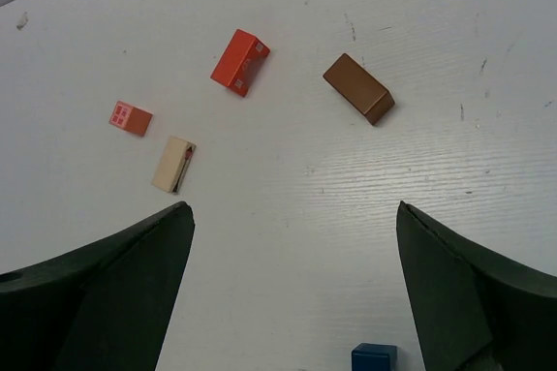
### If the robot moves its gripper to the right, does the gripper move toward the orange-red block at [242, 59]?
no

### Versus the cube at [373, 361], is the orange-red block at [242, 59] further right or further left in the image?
left

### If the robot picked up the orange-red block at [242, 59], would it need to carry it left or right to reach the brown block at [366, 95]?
right

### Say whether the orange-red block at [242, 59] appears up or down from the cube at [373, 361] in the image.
up

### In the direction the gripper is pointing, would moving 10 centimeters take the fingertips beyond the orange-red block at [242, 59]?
no

